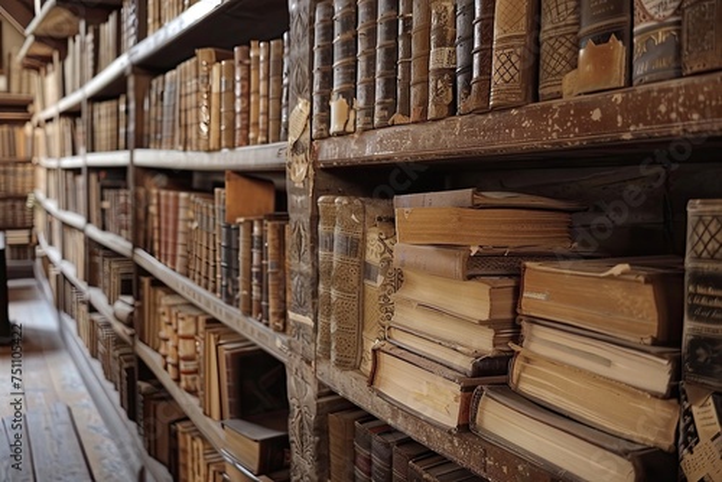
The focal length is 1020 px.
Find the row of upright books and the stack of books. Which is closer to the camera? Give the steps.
Row of upright books: at (221, 98), depth ≈ 229.5 cm
Stack of books: at (458, 293), depth ≈ 152.8 cm
Comparison: 152.8 < 229.5
Answer: stack of books
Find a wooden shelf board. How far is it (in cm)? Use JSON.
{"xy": [217, 308], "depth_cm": 236.3}
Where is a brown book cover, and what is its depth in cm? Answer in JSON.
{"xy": [325, 272], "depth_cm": 180.4}
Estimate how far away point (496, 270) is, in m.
1.515
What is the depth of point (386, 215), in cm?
175.6
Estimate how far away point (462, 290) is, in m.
1.519
